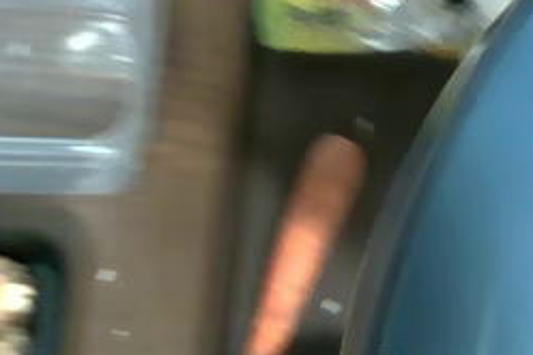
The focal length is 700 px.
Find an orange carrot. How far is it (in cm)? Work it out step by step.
Position in the image: (332, 166)
Edges: (274, 247), (321, 266)
Apparent size = √((321 − 274)² + (266 − 247)²) = 51 px
True size ≈ 2.8 cm
Depth = focal length × true size / apparent size = 700 × 2.8 / 51 = 38.4 cm
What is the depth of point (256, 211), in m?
0.398
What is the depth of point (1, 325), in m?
0.331
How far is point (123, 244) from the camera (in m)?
0.379
